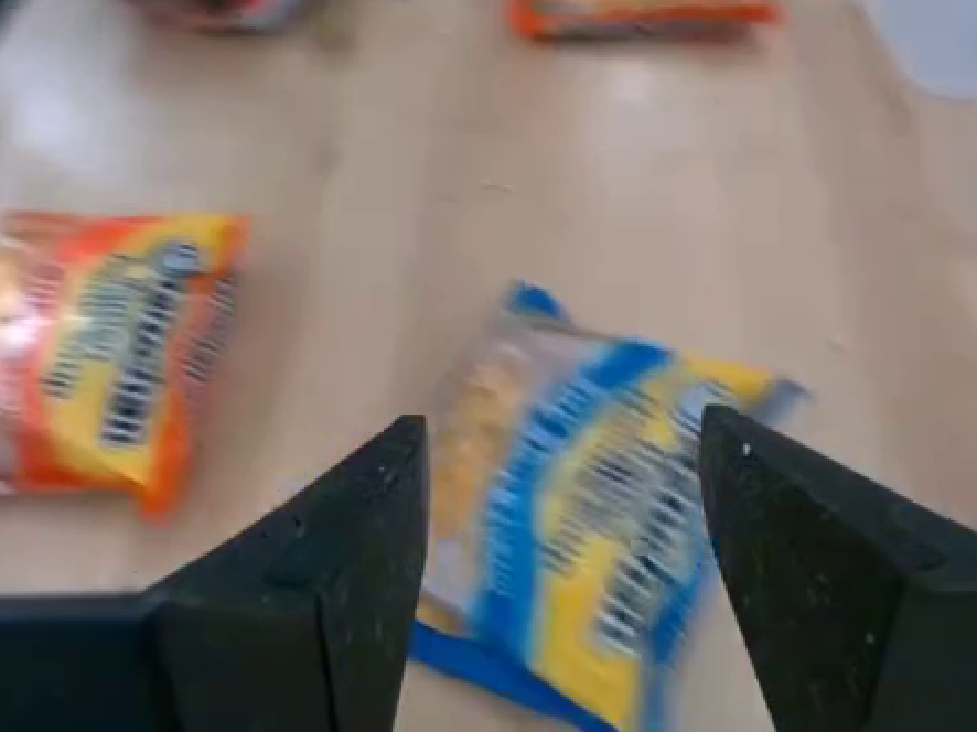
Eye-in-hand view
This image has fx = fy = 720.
### How far are the pincers' tips from the blue-and-yellow packet at pixel (x=570, y=565)?
around 11.6 cm

